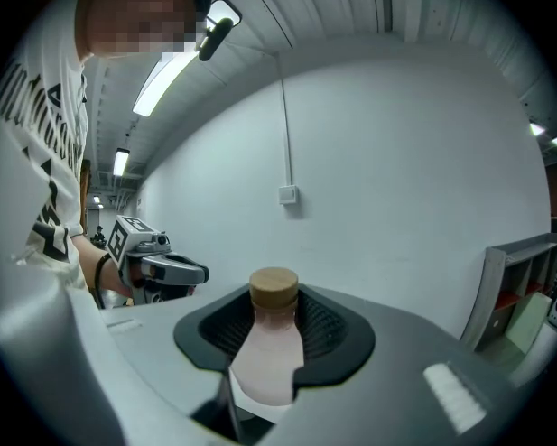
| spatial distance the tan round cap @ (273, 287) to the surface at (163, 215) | 81.8 in |
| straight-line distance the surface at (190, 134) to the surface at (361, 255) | 74.4 in |
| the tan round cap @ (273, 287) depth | 3.1 in |
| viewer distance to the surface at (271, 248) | 29.4 in |
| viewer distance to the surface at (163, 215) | 58.6 in |
